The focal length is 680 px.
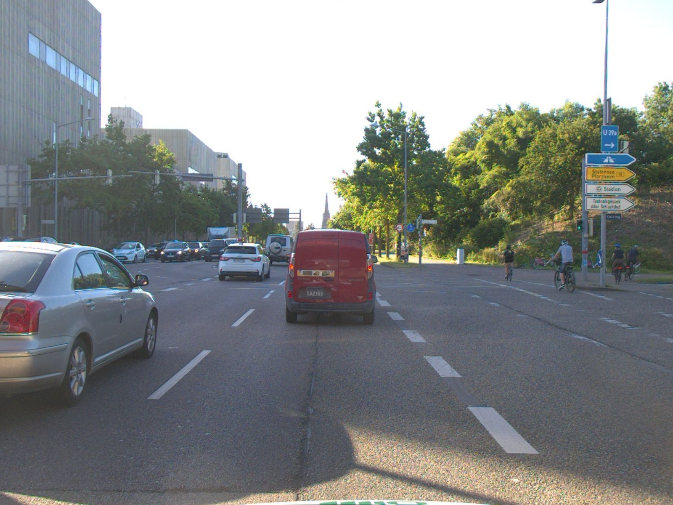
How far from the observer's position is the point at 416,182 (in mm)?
54091

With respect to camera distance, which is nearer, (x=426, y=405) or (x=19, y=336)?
(x=19, y=336)

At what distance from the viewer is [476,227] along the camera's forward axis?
199ft

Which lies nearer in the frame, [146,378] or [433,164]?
[146,378]

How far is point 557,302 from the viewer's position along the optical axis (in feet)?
58.9

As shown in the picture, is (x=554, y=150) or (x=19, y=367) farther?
(x=554, y=150)

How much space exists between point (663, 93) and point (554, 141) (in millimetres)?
29109

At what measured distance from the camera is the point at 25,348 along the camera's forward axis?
207 inches

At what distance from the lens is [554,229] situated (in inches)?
2045

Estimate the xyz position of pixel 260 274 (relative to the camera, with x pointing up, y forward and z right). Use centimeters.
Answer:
(-79, 2591, -291)

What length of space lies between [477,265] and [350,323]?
34230mm

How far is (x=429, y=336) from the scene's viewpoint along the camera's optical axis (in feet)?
37.5

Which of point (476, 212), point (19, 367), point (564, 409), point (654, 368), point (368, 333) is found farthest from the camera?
point (476, 212)

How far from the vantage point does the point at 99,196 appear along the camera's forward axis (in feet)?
198

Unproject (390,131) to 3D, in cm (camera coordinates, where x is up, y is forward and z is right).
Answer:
(939, 5516, 439)

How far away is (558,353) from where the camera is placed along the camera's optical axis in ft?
32.4

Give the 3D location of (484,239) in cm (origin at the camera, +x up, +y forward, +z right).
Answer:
(111, 5985, 1309)

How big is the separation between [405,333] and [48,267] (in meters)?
6.82

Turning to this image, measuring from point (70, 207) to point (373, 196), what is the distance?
26.5m

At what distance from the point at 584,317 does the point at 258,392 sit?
1020 centimetres

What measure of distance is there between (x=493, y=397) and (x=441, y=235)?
6703 centimetres

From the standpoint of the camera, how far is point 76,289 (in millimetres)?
6989

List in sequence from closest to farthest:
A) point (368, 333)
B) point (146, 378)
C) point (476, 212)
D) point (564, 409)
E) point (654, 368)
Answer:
1. point (564, 409)
2. point (146, 378)
3. point (654, 368)
4. point (368, 333)
5. point (476, 212)
